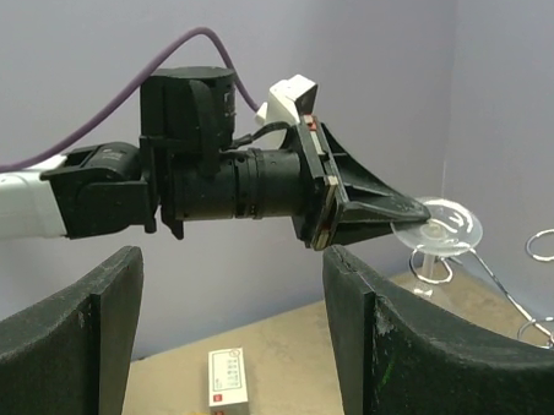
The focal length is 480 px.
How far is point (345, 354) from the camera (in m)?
0.119
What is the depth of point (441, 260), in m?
0.395
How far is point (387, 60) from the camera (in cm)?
84.5
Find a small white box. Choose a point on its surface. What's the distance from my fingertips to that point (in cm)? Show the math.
Where the fingertips would meet: at (232, 254), depth ≈ 15.0 cm
Small white box: at (229, 398), depth ≈ 67.8 cm
Forward = object depth - fingertip depth = 67.8 - 15.0 = 52.8 cm
Right of the fingertips ≈ -0.8 cm
Down from the fingertips ≈ 26.0 cm
Total distance = √(forward² + right² + down²) = √(52.8² + (-0.8)² + 26.0²) = 58.9 cm
